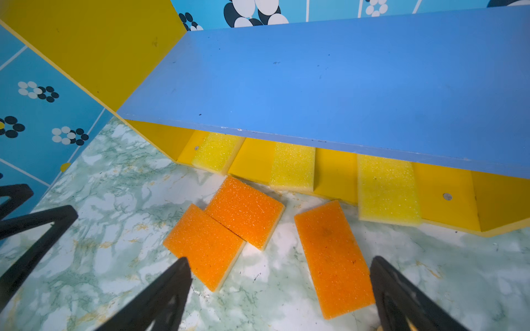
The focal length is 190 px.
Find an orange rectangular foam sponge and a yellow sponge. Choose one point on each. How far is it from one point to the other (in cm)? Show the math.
Orange rectangular foam sponge: pixel (339, 270), depth ≈ 22.4 cm
Yellow sponge: pixel (389, 203), depth ≈ 24.1 cm
Offset across the image ≈ 10.0 cm
Depth offset = 24.1 − 22.4 = 1.7 cm
Total distance = √(offset across the image² + depth offset²) = √(10.0² + 1.7²) = 10.1 cm
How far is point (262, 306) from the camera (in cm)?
24.0
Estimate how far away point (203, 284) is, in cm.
26.6
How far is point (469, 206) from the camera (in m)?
0.240
